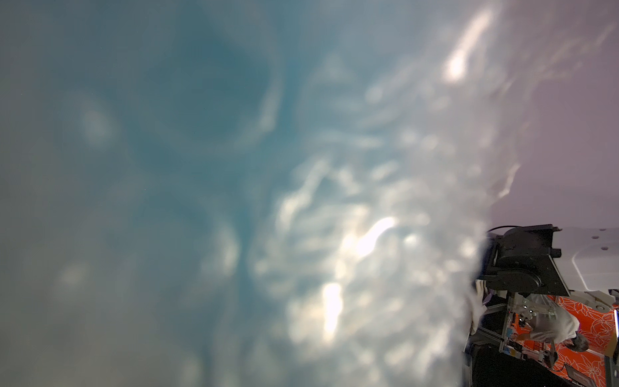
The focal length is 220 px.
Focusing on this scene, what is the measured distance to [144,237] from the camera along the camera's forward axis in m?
0.10

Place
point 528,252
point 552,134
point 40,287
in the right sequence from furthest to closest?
point 552,134 > point 528,252 > point 40,287

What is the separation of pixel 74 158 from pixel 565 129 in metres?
0.76

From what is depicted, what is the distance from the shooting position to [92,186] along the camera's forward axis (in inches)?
3.24

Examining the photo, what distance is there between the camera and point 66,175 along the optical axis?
77 mm

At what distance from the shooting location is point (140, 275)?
96 millimetres

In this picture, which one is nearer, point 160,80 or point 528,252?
point 160,80

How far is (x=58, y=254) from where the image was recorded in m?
0.08

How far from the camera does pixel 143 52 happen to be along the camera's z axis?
8.8 centimetres

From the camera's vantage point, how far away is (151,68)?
9.1 centimetres

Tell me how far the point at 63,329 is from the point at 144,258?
0.03m

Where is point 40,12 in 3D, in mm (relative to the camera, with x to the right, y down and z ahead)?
(-87, -55, 69)

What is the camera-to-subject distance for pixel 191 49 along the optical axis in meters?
0.10

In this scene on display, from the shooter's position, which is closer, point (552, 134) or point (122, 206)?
point (122, 206)

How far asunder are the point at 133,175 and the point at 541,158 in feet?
2.42

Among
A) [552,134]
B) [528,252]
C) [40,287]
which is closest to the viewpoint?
[40,287]

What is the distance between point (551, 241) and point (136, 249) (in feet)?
1.60

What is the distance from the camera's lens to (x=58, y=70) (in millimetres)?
73

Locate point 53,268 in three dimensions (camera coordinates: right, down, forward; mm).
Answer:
(-91, 25, 78)

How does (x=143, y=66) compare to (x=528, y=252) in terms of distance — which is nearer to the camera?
(x=143, y=66)

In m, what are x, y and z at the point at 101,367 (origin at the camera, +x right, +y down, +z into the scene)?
(-0.084, 0.066, 0.090)

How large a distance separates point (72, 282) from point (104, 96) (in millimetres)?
66

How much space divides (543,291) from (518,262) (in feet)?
0.14
